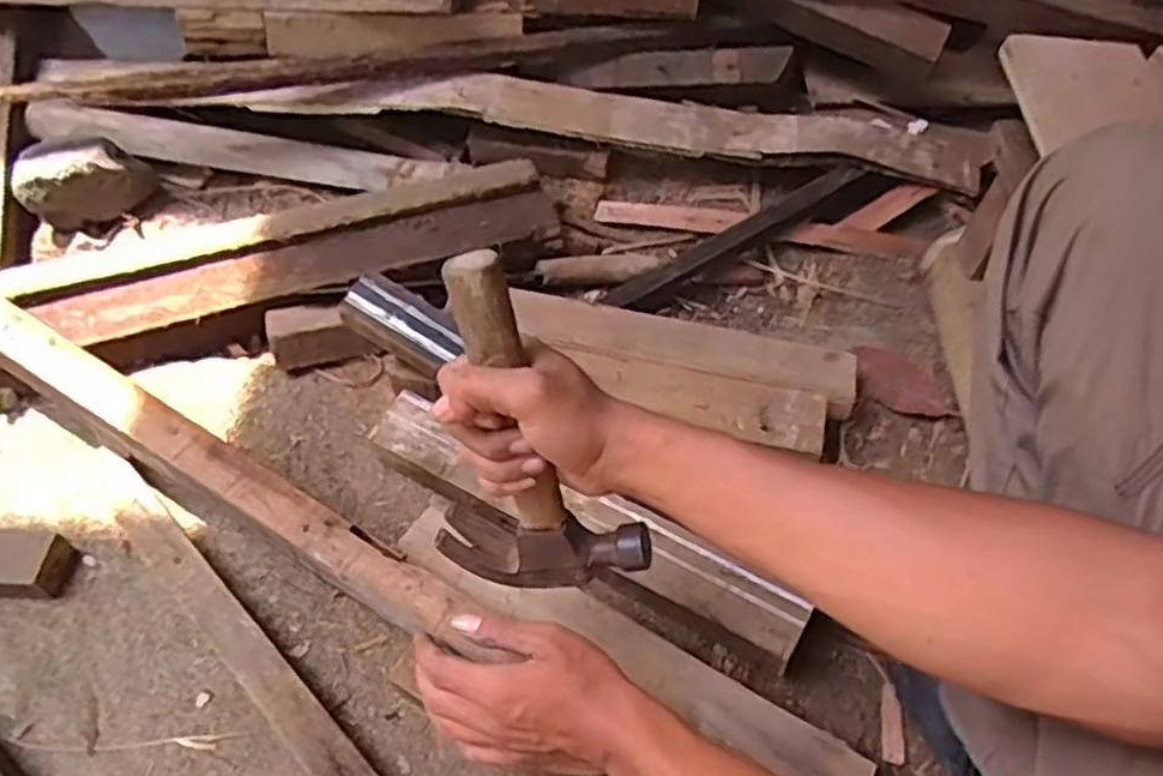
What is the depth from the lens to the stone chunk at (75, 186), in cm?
85.4
